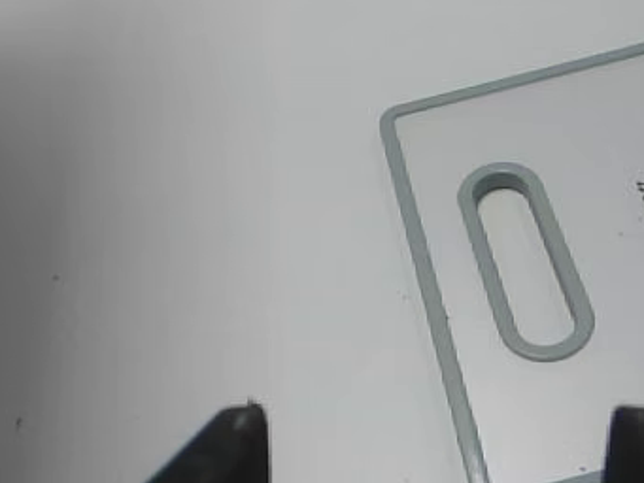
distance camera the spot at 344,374 385 mm
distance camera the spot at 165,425 388 mm
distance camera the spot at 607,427 341 mm
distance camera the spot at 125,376 407 mm
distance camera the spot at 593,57 463 mm
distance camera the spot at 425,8 520 mm
